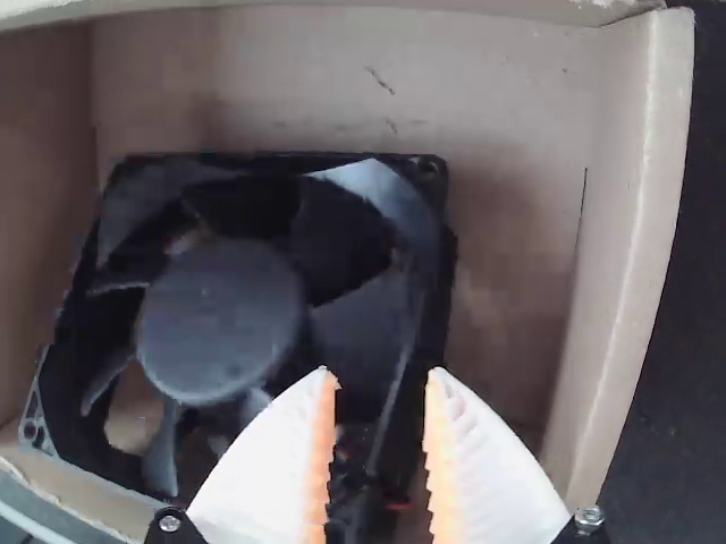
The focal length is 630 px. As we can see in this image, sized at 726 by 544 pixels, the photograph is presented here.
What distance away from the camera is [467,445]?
11.9 cm

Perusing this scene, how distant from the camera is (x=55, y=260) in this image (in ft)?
0.608

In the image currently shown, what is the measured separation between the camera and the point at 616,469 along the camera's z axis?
0.612ft

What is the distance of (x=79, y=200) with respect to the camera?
19.6cm

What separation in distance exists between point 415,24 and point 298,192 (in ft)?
0.183

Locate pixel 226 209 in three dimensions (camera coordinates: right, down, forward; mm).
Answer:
(-38, -20, 158)

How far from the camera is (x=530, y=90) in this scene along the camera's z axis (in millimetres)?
152

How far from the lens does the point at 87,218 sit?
7.91 inches

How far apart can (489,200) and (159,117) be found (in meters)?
0.109

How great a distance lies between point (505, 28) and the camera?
14.8 cm

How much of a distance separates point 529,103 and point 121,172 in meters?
0.115

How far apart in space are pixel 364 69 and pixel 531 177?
5.4 centimetres

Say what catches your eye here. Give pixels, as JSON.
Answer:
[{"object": "cooling fan", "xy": [214, 316]}]

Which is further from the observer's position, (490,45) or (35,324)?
(35,324)

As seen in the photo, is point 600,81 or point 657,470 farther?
point 657,470

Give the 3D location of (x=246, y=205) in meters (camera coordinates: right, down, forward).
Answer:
(-0.032, -0.021, 0.157)

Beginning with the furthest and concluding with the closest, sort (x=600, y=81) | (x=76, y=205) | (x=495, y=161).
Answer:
(x=76, y=205), (x=495, y=161), (x=600, y=81)

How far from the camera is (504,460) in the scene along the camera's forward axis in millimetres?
114
